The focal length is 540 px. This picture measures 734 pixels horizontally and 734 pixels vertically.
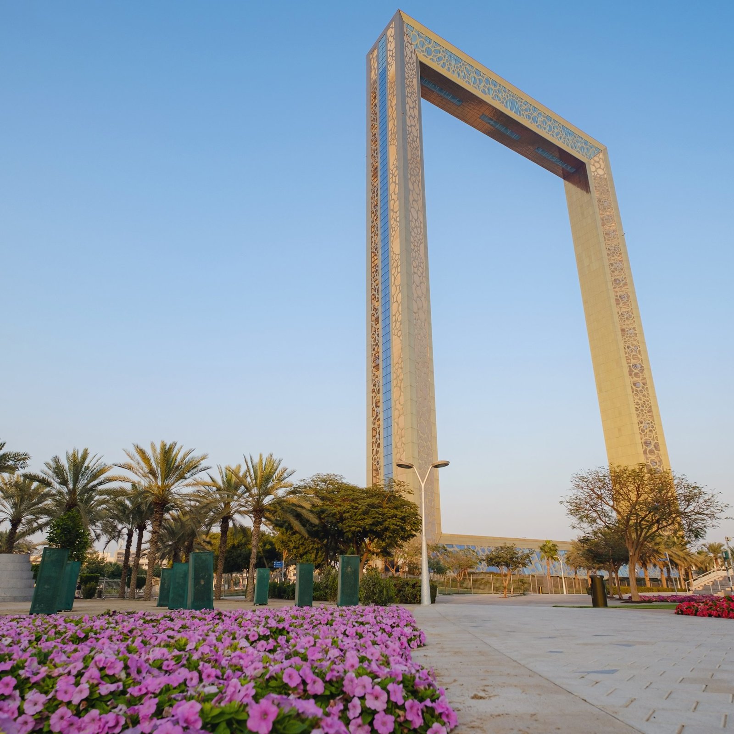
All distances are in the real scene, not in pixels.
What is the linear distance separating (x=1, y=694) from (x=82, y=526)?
1242 inches

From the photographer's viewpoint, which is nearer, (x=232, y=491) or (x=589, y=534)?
(x=232, y=491)

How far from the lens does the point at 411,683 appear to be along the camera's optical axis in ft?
11.0

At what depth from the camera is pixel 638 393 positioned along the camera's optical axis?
7031 cm

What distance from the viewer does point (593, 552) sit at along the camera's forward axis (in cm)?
4950

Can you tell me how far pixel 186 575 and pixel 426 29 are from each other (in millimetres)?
73421

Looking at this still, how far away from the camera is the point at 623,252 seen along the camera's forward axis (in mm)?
77438

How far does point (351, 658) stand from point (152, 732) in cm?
156

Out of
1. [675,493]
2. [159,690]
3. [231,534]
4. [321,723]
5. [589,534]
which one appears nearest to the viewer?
[321,723]

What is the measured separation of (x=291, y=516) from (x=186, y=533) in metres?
14.5

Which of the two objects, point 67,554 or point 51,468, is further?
point 51,468

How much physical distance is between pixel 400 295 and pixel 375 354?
7518 millimetres

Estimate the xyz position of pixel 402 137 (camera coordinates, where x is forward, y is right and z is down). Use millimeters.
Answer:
(62094, 4085, -26379)

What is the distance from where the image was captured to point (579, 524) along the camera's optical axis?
34688 millimetres

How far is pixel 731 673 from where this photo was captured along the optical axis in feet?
18.8

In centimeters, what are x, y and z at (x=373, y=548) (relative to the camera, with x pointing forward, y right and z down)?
(3444, 42, 1156)

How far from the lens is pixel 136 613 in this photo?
10.6 meters

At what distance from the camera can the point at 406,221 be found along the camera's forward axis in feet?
195

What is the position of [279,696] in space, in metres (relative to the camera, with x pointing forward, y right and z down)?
(2.80, -0.45, 1.71)

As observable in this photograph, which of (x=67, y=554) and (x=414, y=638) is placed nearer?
(x=414, y=638)

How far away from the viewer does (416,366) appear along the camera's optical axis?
55.7 metres

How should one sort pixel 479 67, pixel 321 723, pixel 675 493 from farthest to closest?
pixel 479 67, pixel 675 493, pixel 321 723

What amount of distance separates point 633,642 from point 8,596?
86.2ft
